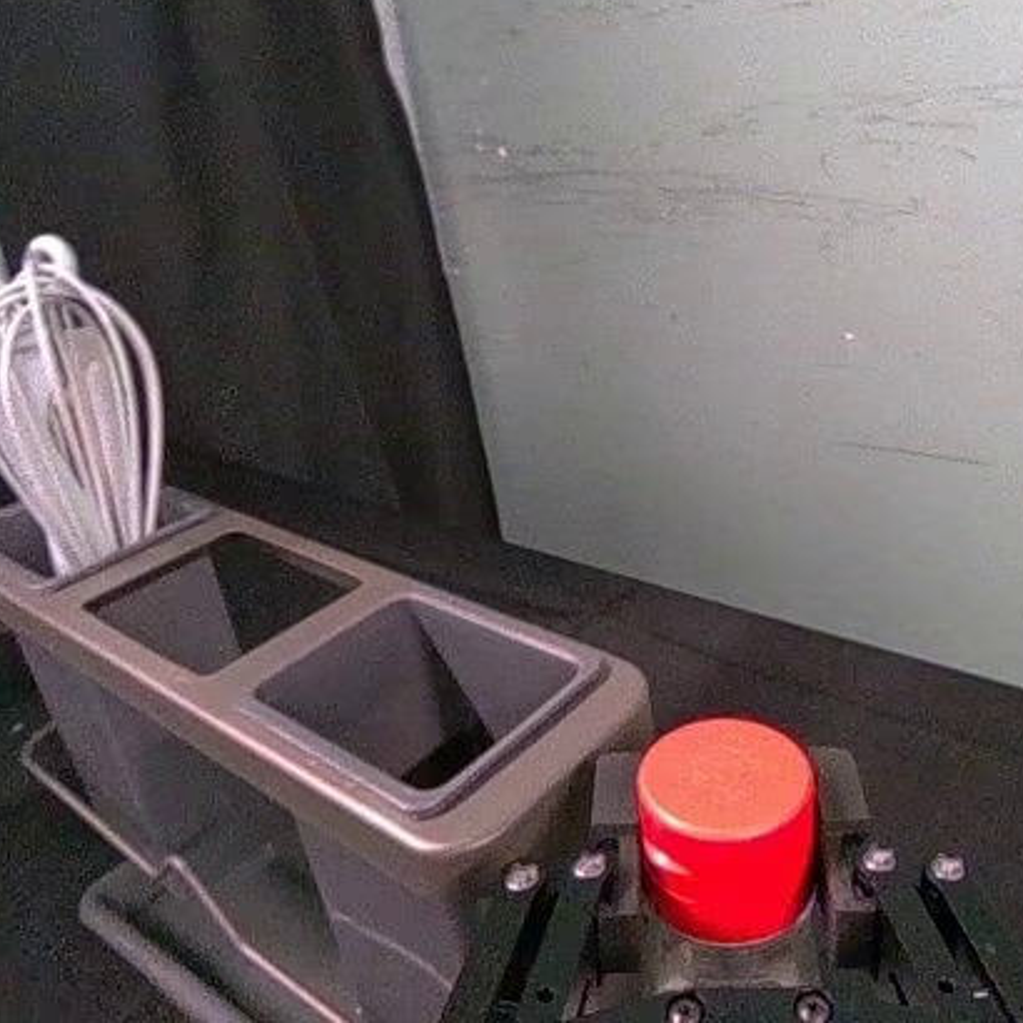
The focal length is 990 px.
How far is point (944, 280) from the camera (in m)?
0.69
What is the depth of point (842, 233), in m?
0.71
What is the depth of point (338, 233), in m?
0.89
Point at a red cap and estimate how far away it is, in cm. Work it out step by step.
Location: (727, 809)
Edge pixels: (727, 719), (727, 941)
Span in the image = 941 - 719 = 222 px
Real span ≈ 3.0 cm
Depth = focal length * real span / span in the image = 990 * 3.0 / 222 = 13.4 cm
